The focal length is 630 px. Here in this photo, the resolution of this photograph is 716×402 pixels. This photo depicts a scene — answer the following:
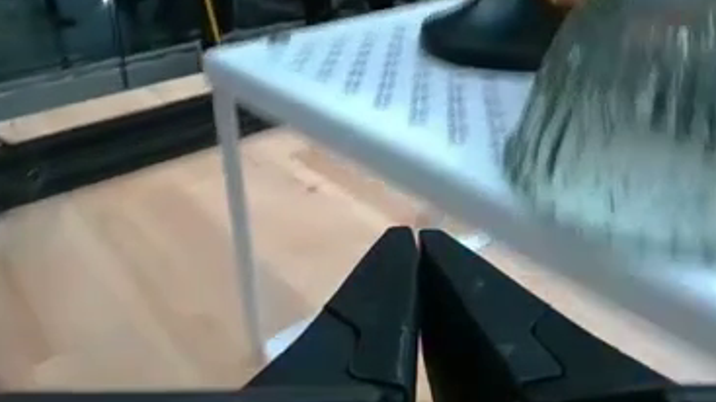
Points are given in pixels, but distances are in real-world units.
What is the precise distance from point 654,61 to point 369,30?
0.17 meters

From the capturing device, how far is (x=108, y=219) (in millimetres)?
452

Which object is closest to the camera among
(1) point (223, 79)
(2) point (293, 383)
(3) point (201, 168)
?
(2) point (293, 383)

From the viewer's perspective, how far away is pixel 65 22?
3450mm

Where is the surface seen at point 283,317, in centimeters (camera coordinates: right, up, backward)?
(-4.0, -6.3, -35.3)

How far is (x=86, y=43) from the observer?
11.442 feet

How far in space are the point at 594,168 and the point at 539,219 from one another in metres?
0.02

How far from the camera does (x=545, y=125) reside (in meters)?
0.14

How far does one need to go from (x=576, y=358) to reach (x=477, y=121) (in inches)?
5.02

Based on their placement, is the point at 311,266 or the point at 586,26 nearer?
the point at 586,26

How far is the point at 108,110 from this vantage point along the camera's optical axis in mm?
637

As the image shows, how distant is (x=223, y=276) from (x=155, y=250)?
0.195 feet

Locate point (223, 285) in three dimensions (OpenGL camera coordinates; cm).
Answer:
(-7.9, -4.9, -37.9)

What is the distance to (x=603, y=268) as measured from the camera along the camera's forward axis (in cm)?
12.8

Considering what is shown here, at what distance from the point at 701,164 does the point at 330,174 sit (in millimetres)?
388

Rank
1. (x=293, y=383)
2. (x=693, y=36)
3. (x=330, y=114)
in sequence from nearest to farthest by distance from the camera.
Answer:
(x=293, y=383) → (x=693, y=36) → (x=330, y=114)

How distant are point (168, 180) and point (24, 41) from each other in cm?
340.8

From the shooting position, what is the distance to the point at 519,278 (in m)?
0.37

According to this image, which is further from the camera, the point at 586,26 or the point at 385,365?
the point at 586,26

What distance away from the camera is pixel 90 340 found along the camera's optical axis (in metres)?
0.34

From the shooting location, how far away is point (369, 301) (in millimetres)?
77

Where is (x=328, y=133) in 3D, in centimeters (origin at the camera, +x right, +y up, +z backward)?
(-0.9, 2.1, -19.7)

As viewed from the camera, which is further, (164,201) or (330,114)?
(164,201)
